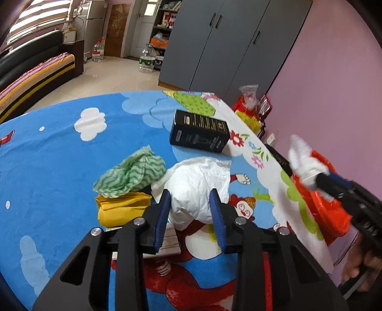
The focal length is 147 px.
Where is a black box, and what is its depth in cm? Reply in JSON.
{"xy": [199, 134], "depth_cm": 20.4}
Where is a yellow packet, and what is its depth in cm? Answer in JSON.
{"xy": [121, 208], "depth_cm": 11.5}
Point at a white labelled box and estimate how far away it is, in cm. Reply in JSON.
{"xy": [169, 242], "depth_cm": 11.8}
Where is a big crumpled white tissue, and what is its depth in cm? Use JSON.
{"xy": [200, 184], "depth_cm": 12.1}
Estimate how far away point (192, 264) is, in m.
0.121
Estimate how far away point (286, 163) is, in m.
0.472
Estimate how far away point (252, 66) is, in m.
1.210
